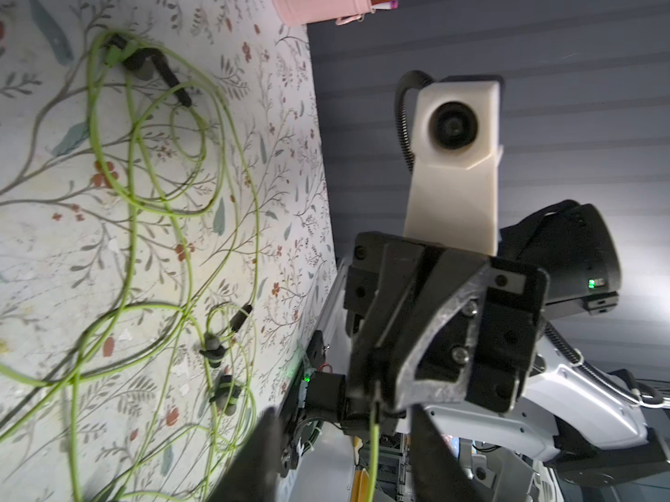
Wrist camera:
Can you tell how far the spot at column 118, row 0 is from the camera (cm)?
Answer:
18.5 cm
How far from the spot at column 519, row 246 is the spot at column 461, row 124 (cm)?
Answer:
11.0 cm
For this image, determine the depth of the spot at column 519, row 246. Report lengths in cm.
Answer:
20.1 cm
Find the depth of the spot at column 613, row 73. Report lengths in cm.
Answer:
46.0 cm
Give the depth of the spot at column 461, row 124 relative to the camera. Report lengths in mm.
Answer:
127 mm
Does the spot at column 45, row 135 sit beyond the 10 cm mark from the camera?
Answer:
yes
